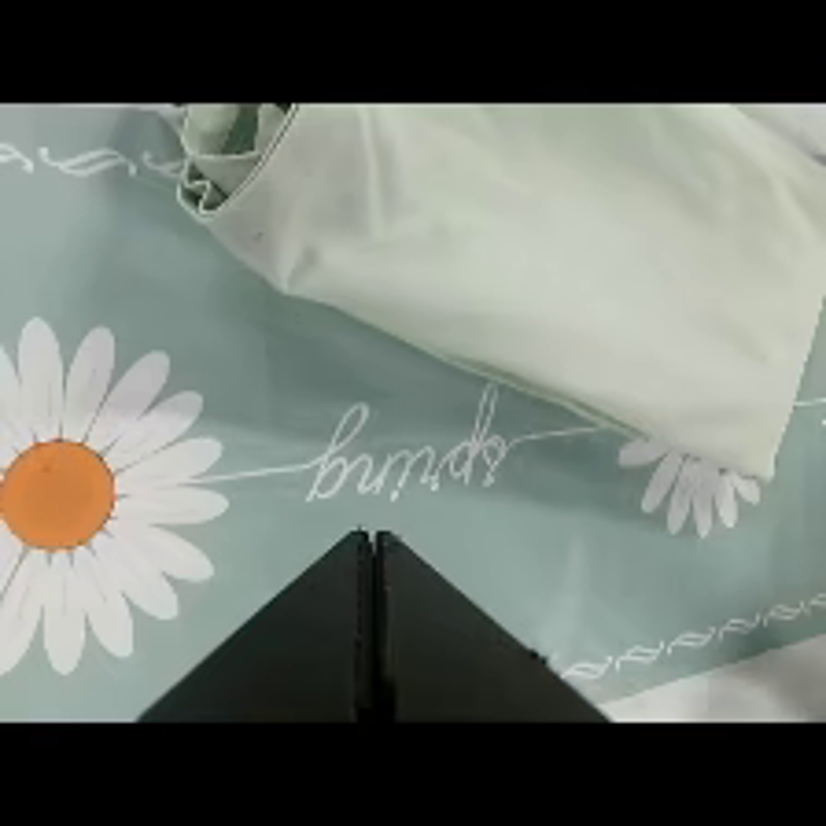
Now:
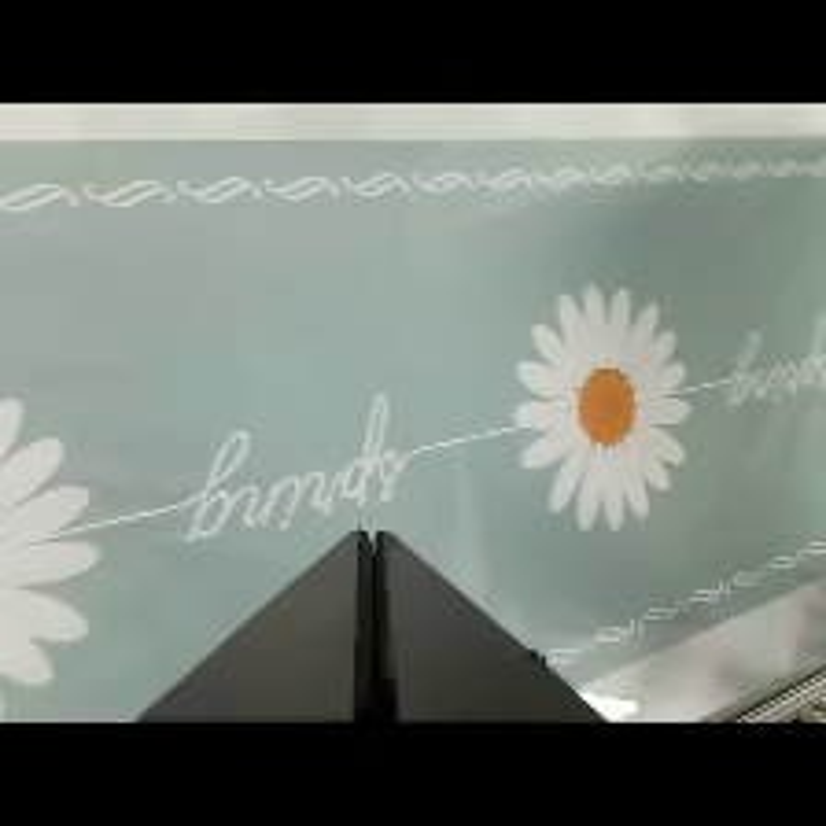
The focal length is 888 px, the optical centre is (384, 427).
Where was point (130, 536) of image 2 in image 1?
[256, 490]
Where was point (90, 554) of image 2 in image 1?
[219, 503]
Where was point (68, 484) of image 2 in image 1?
[204, 437]
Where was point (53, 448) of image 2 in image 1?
[193, 400]
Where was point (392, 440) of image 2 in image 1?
[499, 427]
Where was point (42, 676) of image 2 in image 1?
[170, 611]
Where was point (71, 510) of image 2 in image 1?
[205, 461]
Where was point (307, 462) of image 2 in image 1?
[420, 439]
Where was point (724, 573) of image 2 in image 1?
[807, 592]
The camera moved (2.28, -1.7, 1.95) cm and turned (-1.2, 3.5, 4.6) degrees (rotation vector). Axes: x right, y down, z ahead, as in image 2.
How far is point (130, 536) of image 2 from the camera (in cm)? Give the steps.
Match in image 1: (256, 490)
Lens distortion: small
With the camera's turn undone = (256, 490) rotated by (1.2, -3.5, -4.6) degrees = (205, 484)
Shift in x = 205 − 130 = 75 px
Pixels from centre = 205 − 384 = -179 px
Depth = (focal length × move right − pixels from centre × move ahead) ÷ shift = (888 × 2.28 − (-179) × 1.95) ÷ 75 = (2024.64 − (-349.05)) ÷ 75 = 2373.69 ÷ 75 = 31.6 cm
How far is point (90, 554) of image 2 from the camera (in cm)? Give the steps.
Match in image 1: (219, 503)
Lens distortion: small
With the camera's turn undone = (219, 503) rotated by (1.2, -3.5, -4.6) degrees = (169, 501)
Shift in x = 169 − 90 = 79 px
Pixels from centre = 169 − 384 = -215 px
Depth = (focal length × move right − pixels from centre × move ahead) ÷ shift = (888 × 2.28 − (-215) × 1.95) ÷ 79 = (2024.64 − (-419.25)) ÷ 79 = 2443.89 ÷ 79 = 30.9 cm
